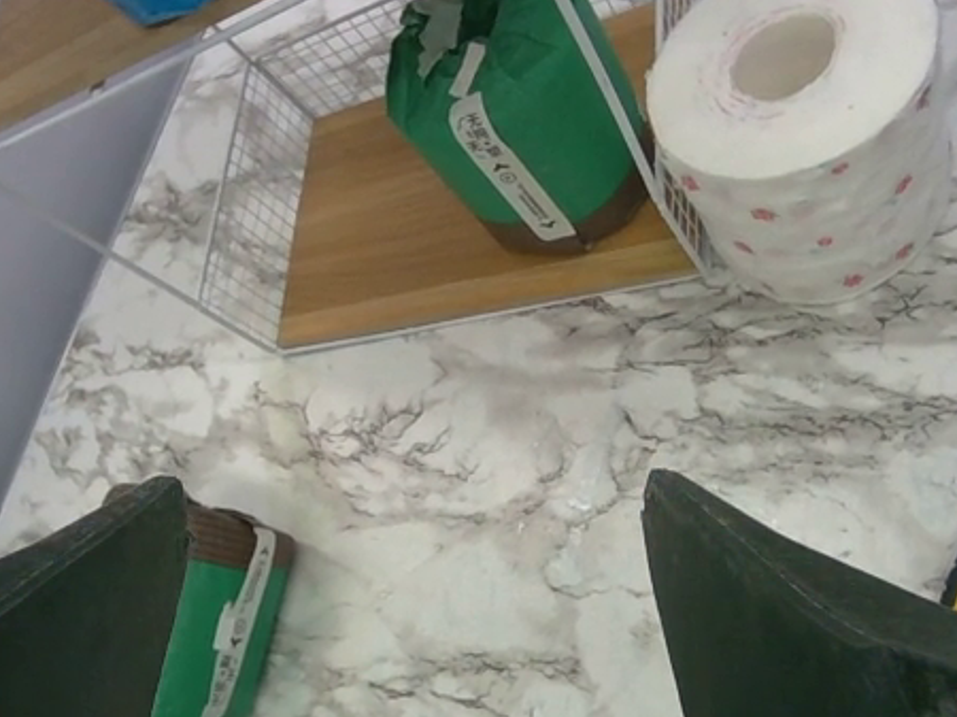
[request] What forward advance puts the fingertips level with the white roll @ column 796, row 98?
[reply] 210 millimetres
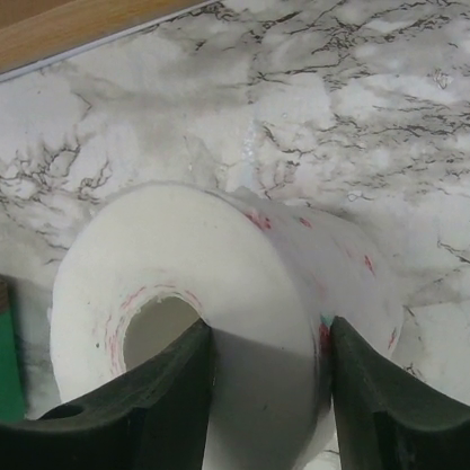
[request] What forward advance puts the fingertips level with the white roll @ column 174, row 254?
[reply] 11 millimetres
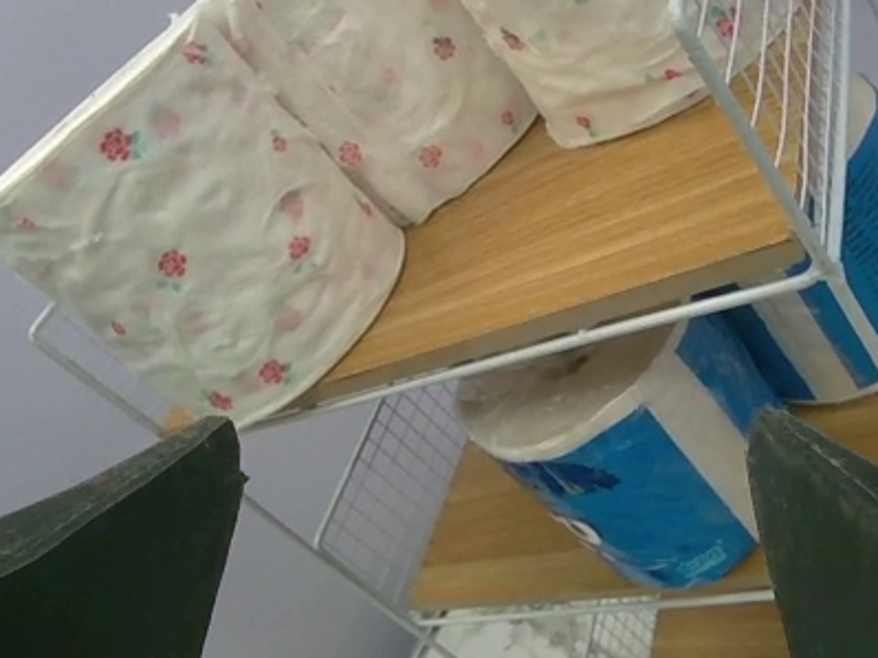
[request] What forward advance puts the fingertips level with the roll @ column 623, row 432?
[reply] 85 millimetres
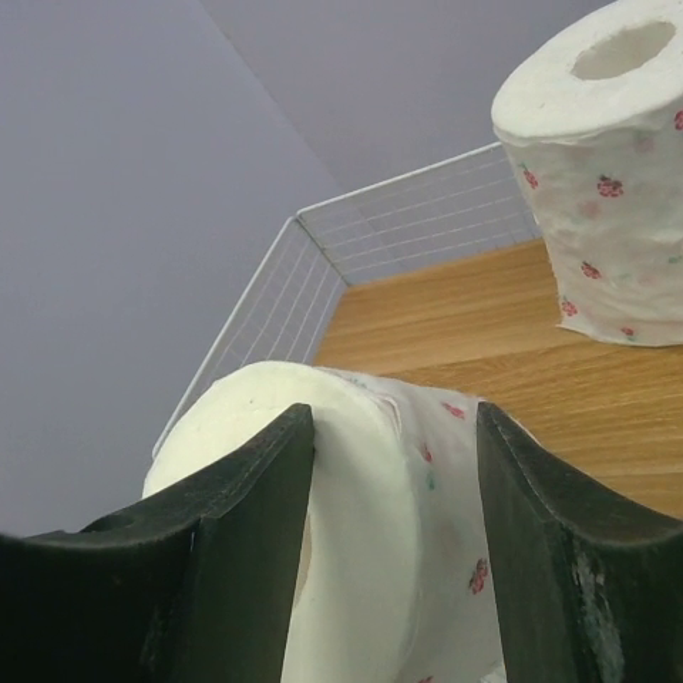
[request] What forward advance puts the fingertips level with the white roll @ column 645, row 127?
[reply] 89 millimetres
